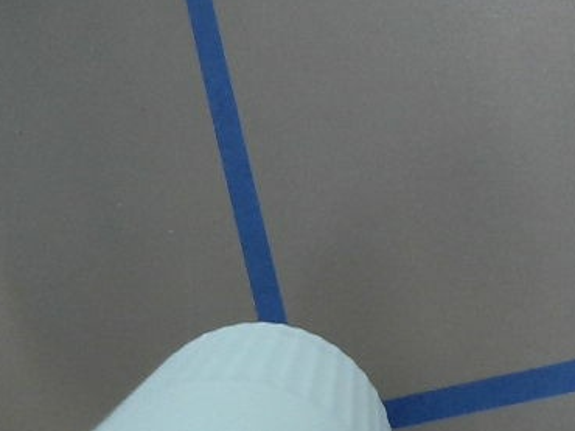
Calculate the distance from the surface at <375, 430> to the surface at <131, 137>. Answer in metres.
0.159

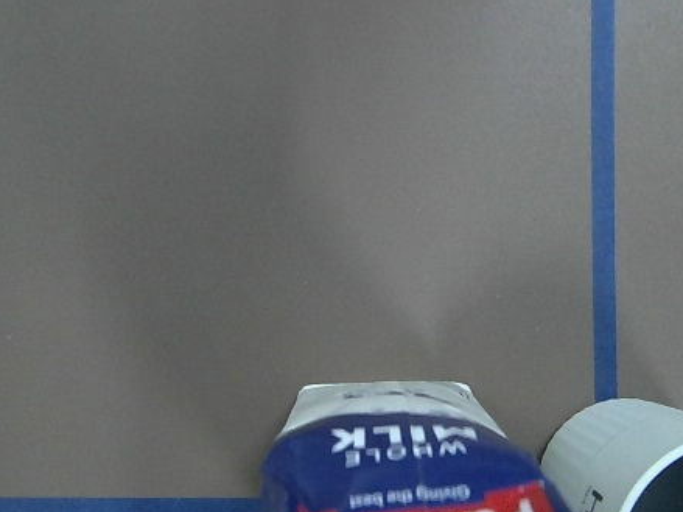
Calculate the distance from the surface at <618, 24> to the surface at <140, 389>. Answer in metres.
0.264

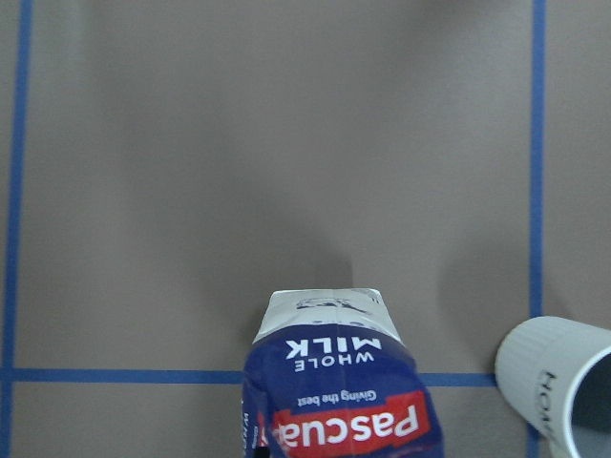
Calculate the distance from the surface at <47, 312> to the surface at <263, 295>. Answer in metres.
0.165

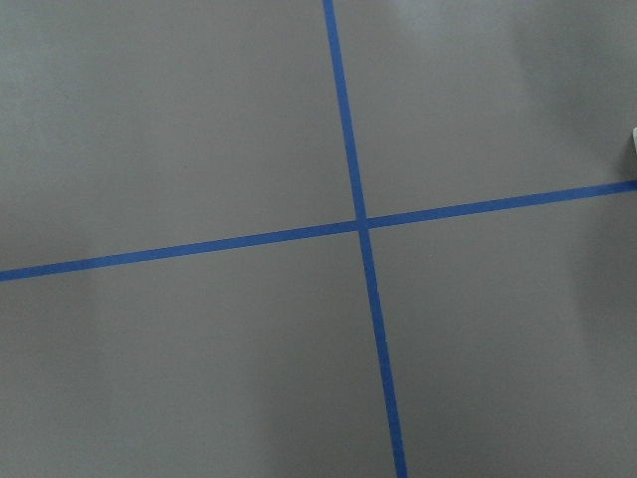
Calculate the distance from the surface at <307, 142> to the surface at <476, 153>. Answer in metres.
0.162

